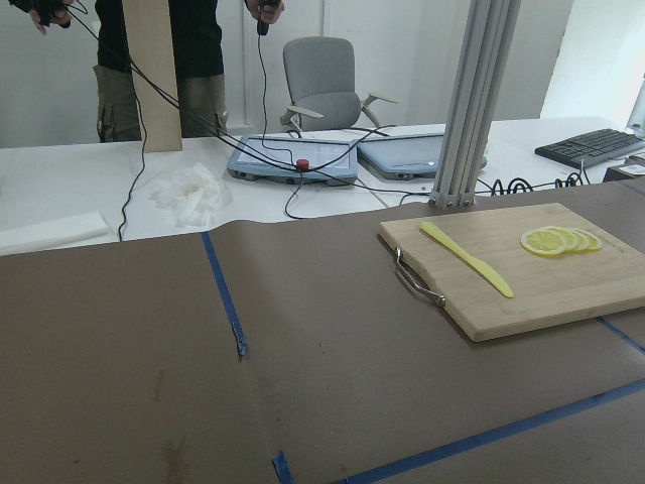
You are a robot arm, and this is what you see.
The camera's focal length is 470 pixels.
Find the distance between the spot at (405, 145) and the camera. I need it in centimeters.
123.5 centimeters.
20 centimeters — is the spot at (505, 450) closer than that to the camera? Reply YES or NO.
NO.
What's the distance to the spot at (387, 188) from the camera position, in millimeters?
1066 millimeters.
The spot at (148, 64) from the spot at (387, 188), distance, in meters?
0.611 meters.
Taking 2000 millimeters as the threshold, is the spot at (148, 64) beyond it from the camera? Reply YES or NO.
NO.
